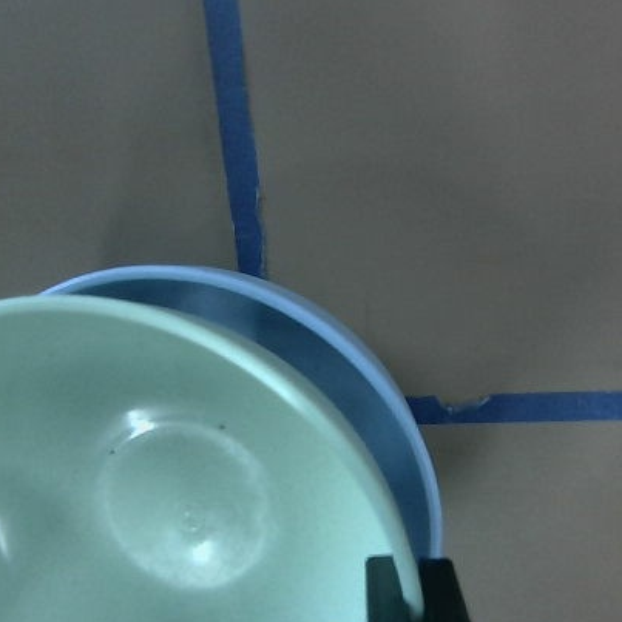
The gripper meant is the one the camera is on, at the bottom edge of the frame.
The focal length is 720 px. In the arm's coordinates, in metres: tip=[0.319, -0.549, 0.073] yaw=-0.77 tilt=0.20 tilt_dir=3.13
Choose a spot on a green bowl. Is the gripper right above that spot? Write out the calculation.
Green bowl: pixel (118, 507)
Going straight down, the gripper lands at: (427, 460)
Error right in the picture ≈ -0.088 m
Error up in the picture ≈ -0.001 m
Picture right, in the arm's axes = (cos(yaw), sin(yaw)) = (cos(-0.77), sin(-0.77)) = (0.718, -0.696)
Picture up, in the arm's axes = (-sin(yaw), cos(yaw)) = (0.696, 0.718)
Move = error right × picture right + error up × picture up = -0.088 × (0.718, -0.696) + (-0.001) × (0.696, 0.718) = (-0.064, 0.061) m
Goal = tip + move = (0.319, -0.549) + (-0.064, 0.061) = (0.255, -0.488) m
Distance to move = √((-0.064)² + 0.061²) = 0.088 m
Lined up (within 0.02 m)? 0.088 ≥ 0.02, so no
